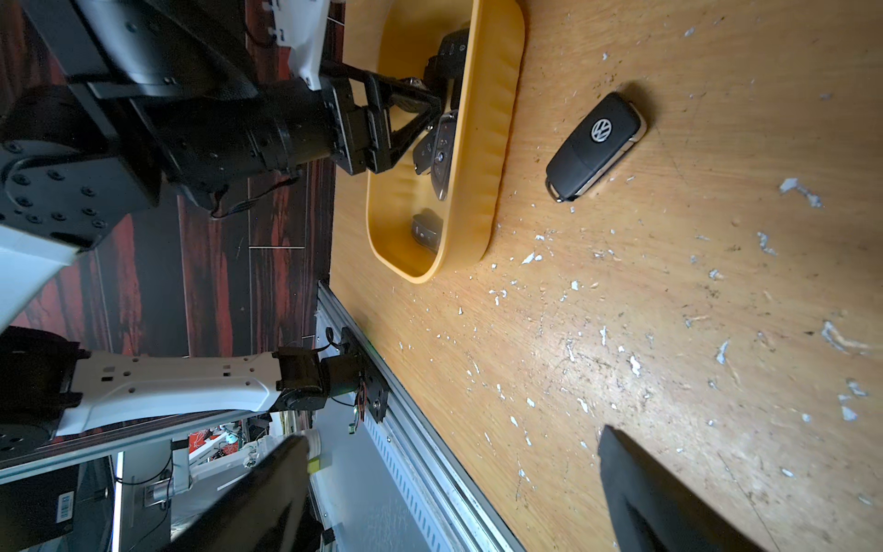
For a student exercise: find the displacement, in the gripper frame, from the fingertips to the storage box located at (492, 158). [m] A rough figure will do.
=> 0.04 to the right, 0.05 up and 0.21 forward
